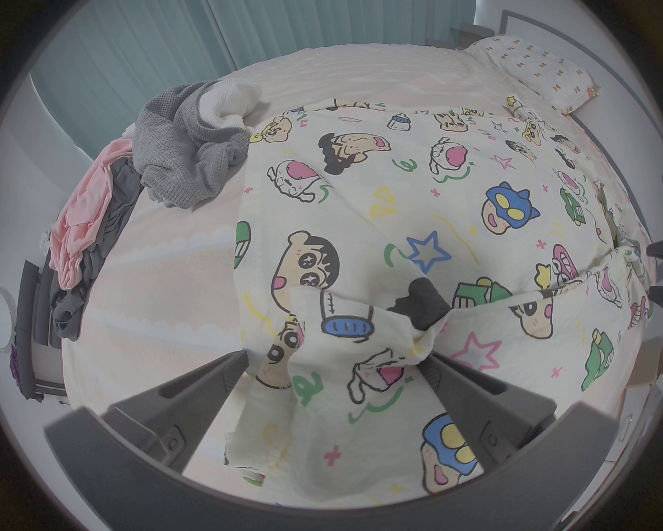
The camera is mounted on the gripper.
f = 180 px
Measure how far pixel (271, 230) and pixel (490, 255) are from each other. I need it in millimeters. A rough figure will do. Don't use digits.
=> one hundred forty-seven millimetres
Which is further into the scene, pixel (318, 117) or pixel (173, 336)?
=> pixel (318, 117)
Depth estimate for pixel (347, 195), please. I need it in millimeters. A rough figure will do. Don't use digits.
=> one hundred eighteen millimetres
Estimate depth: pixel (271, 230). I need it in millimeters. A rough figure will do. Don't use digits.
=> one hundred seventeen millimetres
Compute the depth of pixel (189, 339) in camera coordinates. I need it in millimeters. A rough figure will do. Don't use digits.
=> one hundred four millimetres
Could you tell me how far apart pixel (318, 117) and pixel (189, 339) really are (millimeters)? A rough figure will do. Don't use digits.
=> two hundred twenty-six millimetres
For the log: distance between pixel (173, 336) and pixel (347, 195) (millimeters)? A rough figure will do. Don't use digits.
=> one hundred seventy millimetres
